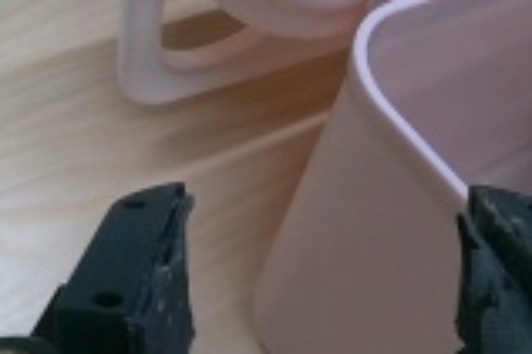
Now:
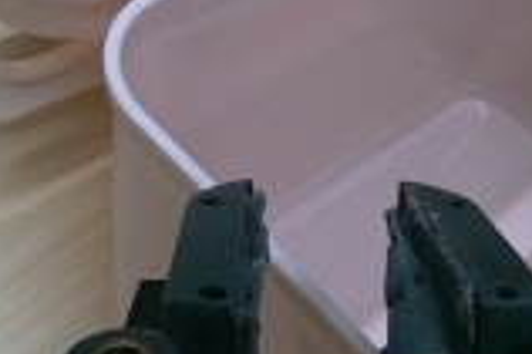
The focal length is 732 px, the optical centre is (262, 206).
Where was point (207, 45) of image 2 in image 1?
[403, 57]
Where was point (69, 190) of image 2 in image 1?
[206, 173]
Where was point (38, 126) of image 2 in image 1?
[179, 112]
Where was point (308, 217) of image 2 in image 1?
hidden
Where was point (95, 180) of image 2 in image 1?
[229, 167]
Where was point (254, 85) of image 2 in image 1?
[420, 98]
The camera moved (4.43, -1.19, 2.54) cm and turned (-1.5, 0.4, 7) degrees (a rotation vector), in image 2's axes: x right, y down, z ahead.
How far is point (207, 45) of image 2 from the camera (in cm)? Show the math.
Same point in image 1: (403, 57)
Lens distortion: small
Without the rotation = (403, 57) rotated by (1.5, -0.4, -7) degrees = (378, 21)
Shift in x = 378 - 207 = 171 px
Pixels from centre = 378 - 262 = 116 px
Depth = (focal length * move right - pixels from centre * move ahead) / shift = (732 * 4.43 - 116 * 2.54) / 171 = (3242.76 - 294.64) / 171 = 2948.12 / 171 = 17.2 cm
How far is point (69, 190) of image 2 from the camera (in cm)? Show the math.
Same point in image 1: (206, 173)
Lens distortion: small
Without the rotation = (206, 173) rotated by (1.5, -0.4, -7) degrees = (196, 161)
Shift in x = 196 - 69 = 127 px
Pixels from centre = 196 - 262 = -66 px
Depth = (focal length * move right - pixels from centre * move ahead) / shift = (732 * 4.43 - (-66) * 2.54) / 127 = (3242.76 - (-167.64)) / 127 = 3410.4 / 127 = 26.9 cm
